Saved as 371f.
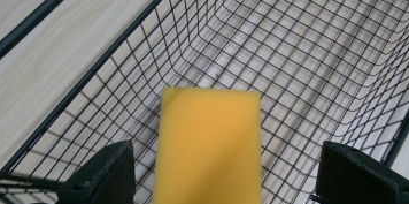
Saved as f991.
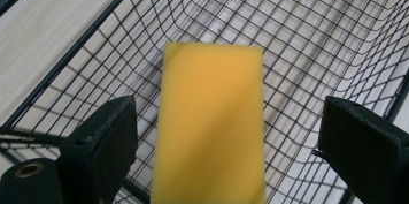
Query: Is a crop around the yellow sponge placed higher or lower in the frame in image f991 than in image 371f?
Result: higher
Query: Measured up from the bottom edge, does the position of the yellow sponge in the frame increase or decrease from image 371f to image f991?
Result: increase
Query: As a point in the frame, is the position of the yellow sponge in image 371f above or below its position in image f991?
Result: below
